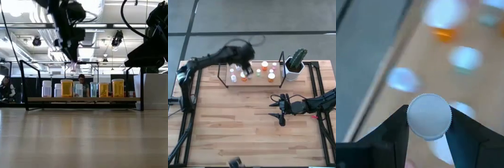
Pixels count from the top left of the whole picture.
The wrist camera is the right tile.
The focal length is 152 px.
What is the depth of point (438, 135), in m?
0.084
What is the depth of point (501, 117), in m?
0.271
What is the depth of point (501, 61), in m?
0.280
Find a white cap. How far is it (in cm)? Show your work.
Position in the image: (429, 116)
Endpoints: (410, 102), (447, 129)
Apparent size = √((447 - 410)² + (129 - 102)²) = 46 px
True size ≈ 2.6 cm
Depth = focal length × true size / apparent size = 152 × 2.6 / 46 = 8.6 cm
